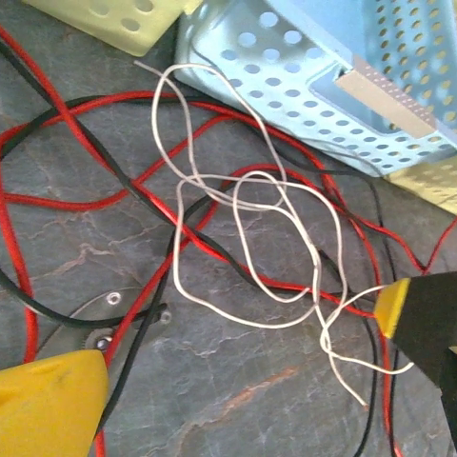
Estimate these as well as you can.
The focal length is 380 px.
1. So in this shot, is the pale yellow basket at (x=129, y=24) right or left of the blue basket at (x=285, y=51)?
left
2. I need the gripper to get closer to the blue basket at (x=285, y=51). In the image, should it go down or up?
up
